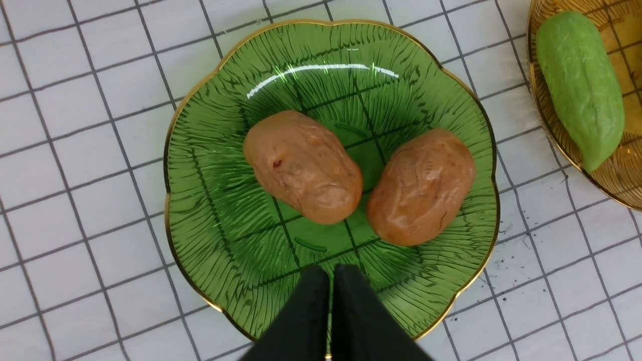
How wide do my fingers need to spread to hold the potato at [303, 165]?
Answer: ~2.4 inches
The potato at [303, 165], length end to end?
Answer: ~3.6 inches
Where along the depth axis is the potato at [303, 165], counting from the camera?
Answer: ~11.9 inches
